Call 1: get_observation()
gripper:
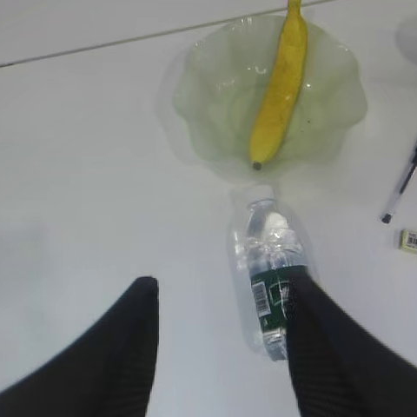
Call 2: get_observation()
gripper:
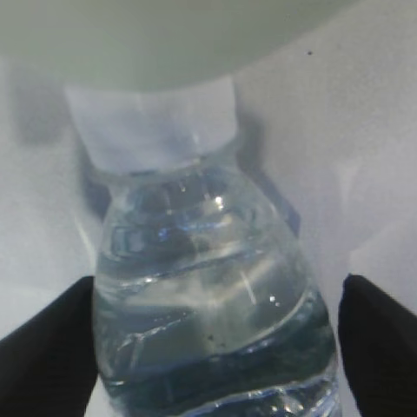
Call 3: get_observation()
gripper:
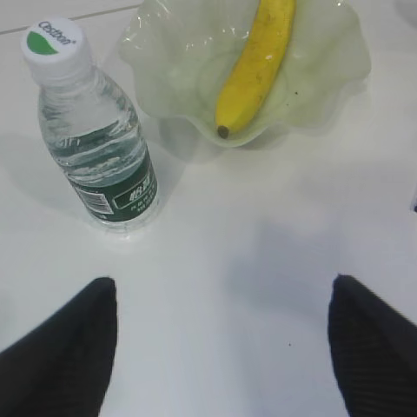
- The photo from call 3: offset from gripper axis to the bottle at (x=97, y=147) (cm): 7 to the left, 1 up
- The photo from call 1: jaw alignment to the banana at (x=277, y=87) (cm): 7 to the right, 1 up
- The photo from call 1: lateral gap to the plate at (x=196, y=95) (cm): 3 to the left
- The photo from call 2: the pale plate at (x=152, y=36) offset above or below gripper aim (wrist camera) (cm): 7 up
